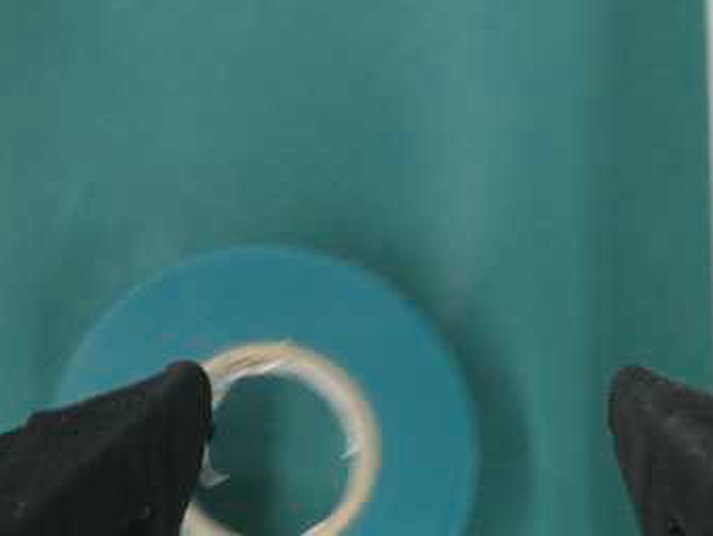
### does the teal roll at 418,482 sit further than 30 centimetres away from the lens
Nope

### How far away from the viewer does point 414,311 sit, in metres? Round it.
0.24 metres

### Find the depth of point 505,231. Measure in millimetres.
258 millimetres

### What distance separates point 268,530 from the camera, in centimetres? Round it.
24 centimetres

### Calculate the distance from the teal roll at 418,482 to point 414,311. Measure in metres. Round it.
0.03 metres

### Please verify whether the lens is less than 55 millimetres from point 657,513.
Nope

